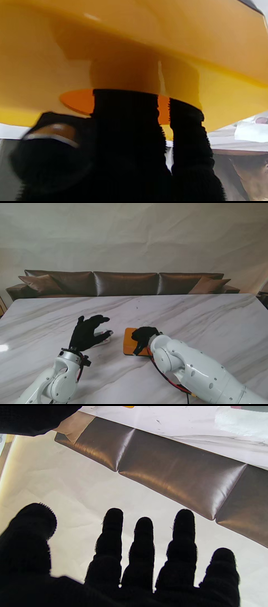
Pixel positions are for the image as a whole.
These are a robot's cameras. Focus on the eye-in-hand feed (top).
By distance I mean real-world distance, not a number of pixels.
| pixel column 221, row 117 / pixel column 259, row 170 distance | 683 mm |
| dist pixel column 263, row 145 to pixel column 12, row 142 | 666 mm |
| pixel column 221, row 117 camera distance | 157 mm |
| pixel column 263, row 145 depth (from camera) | 635 mm |
